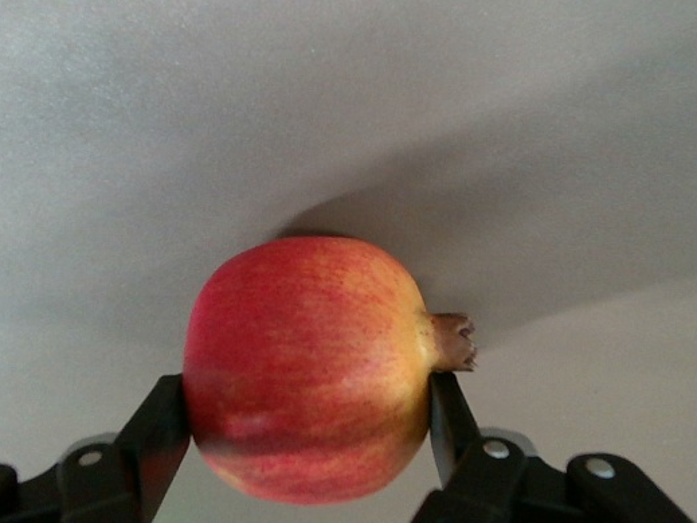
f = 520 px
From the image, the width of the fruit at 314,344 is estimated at 7 centimetres.
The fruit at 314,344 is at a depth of 13 centimetres.
